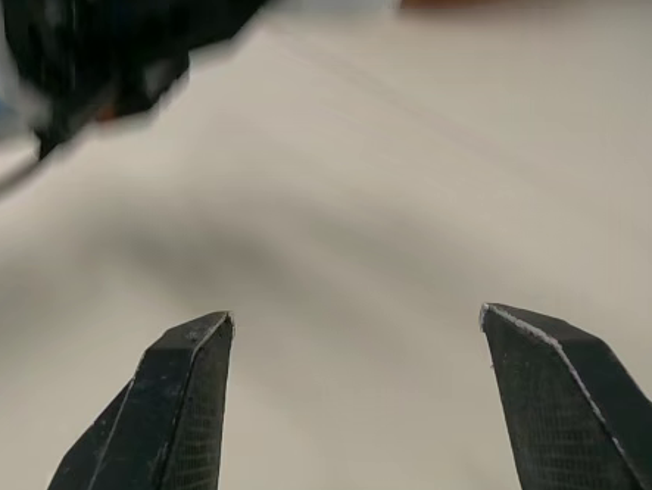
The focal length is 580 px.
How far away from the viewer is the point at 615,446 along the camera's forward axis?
0.061 m

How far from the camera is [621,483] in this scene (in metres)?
0.060

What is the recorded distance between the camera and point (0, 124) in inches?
9.66

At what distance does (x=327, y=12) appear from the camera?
0.631 feet

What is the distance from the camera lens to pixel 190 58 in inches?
8.02

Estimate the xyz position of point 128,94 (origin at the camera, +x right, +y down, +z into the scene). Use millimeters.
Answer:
(-75, -57, 215)

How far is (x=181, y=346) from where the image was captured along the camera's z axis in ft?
0.251

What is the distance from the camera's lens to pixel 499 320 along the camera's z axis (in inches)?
3.80

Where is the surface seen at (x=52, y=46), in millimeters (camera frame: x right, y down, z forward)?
(-91, -66, 187)

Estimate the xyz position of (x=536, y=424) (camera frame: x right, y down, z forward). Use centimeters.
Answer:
(3.0, 2.6, 8.1)

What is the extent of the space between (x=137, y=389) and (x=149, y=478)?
0.013 metres

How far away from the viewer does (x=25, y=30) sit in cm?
18.0

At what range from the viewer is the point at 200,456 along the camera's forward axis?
0.073 meters
